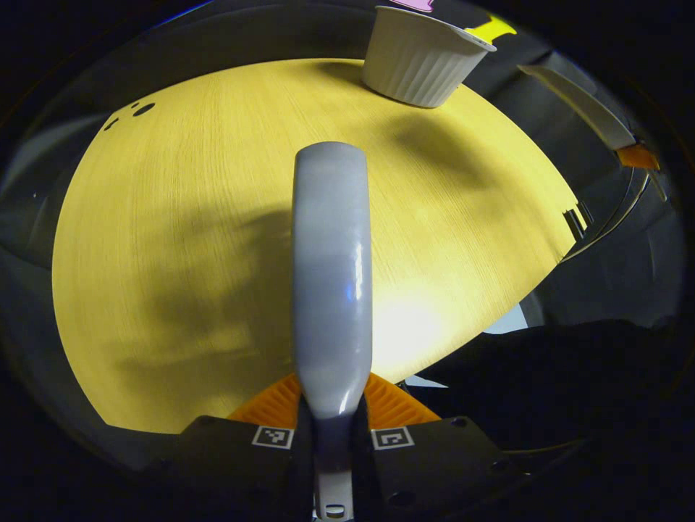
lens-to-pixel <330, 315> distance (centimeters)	9.1
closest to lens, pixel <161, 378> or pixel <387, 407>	pixel <387, 407>
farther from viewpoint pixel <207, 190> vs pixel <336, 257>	pixel <207, 190>
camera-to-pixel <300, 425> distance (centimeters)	7.1
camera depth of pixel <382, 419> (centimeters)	7.6
